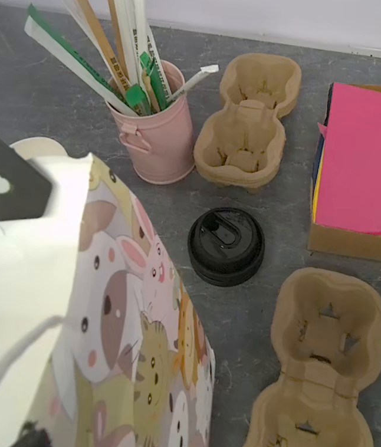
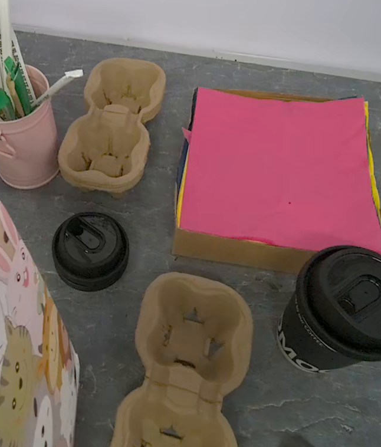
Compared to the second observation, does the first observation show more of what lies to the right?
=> no
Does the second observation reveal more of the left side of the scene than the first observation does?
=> no
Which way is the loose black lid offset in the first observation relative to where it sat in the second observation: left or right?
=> right
